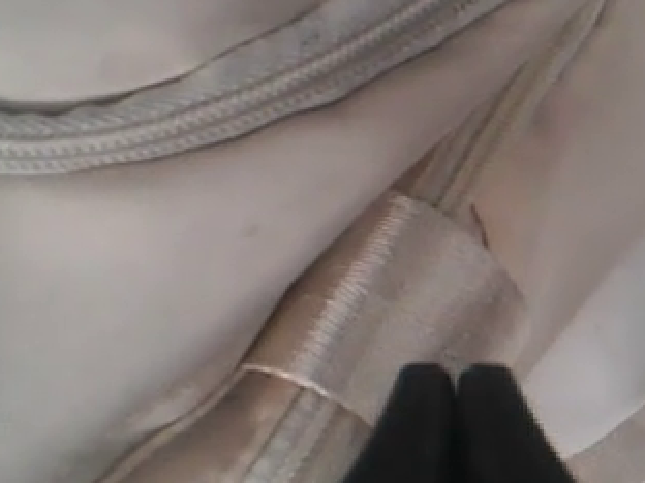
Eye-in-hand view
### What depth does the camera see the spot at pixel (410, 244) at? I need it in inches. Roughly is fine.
Its depth is about 6 inches.

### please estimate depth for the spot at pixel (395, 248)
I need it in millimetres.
The spot at pixel (395, 248) sits about 156 millimetres away.

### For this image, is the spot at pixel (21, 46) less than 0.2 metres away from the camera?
yes

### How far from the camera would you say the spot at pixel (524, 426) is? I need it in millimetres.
Somewhere near 99 millimetres.

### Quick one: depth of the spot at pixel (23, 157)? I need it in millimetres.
Roughly 129 millimetres.

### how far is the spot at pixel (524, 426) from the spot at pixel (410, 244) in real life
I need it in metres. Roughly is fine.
About 0.06 metres, straight-line.

